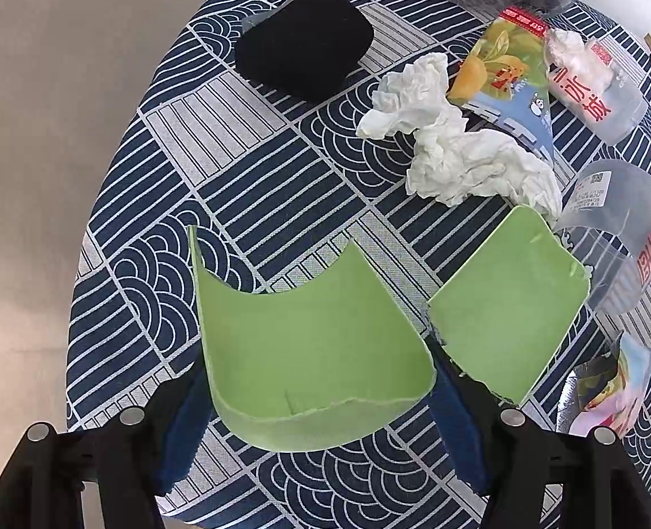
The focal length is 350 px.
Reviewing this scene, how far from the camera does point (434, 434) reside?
16.7 cm

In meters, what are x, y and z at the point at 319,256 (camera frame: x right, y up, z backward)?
(-0.003, 0.004, -0.190)

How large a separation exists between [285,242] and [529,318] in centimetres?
13.8

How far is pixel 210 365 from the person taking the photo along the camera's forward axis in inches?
3.49

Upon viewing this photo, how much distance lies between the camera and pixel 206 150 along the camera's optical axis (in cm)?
20.5

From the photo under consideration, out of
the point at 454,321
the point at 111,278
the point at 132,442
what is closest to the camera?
the point at 132,442

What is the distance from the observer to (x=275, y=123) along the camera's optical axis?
0.209 meters

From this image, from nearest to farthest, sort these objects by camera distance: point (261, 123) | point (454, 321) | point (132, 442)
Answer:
point (132, 442) → point (454, 321) → point (261, 123)

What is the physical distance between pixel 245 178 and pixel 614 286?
0.869 ft

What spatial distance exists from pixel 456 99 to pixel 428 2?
145 millimetres

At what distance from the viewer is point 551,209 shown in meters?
0.168

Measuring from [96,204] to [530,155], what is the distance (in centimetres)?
27.4

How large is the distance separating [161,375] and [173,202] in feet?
0.339

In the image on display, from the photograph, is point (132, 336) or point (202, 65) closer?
point (132, 336)

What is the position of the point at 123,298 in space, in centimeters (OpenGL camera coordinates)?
(-12.1, -2.1, -18.3)

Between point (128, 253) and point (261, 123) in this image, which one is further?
point (261, 123)

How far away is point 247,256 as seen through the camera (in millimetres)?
190

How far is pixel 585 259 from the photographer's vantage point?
0.190m

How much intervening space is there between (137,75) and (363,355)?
1.793 ft

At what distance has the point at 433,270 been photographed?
18.8 cm

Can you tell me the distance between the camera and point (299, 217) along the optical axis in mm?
195

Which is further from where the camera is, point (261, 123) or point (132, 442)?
point (261, 123)

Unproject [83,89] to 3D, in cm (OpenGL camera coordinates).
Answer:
(-30.7, 22.2, -32.1)
